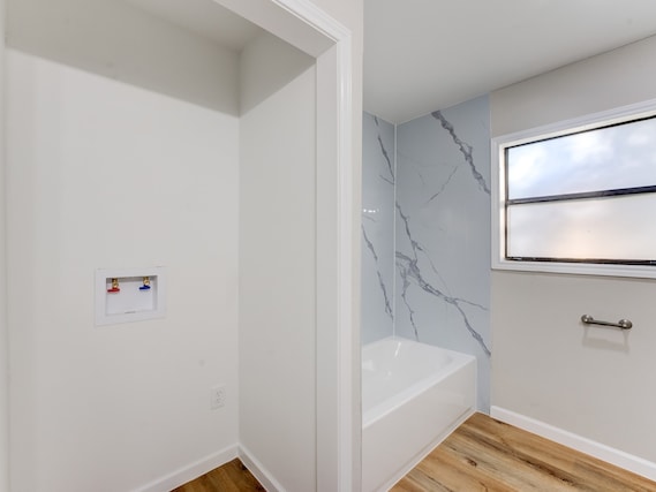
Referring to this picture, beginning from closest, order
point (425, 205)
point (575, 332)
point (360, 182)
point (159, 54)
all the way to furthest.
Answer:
point (360, 182)
point (159, 54)
point (575, 332)
point (425, 205)

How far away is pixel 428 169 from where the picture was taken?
2.71 meters

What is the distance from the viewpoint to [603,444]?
6.28ft

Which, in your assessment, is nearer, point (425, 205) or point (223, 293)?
point (223, 293)

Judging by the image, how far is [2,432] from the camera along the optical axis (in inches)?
39.6

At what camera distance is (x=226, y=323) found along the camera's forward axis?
1824 mm

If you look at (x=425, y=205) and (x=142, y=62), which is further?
(x=425, y=205)

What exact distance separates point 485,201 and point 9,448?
293 centimetres

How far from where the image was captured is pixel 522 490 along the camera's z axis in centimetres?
166

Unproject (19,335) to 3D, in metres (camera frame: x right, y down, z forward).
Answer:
(-1.23, 0.36, 1.19)

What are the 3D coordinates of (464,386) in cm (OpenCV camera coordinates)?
(98, 102, 228)

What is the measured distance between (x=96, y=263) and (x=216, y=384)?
92cm

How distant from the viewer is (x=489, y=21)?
5.29ft

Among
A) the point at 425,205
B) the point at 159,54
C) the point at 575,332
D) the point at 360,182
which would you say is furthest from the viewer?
the point at 425,205

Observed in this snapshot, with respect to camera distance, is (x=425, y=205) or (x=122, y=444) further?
(x=425, y=205)

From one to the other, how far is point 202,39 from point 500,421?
316 centimetres

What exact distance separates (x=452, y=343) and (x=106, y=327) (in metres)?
2.38

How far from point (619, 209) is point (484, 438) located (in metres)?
1.67

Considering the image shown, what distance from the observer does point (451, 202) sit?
101 inches

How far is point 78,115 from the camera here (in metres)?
1.33

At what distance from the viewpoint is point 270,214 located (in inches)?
64.2

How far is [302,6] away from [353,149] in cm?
52

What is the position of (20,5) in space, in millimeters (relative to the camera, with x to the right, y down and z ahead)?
(-1226, -959, 1195)
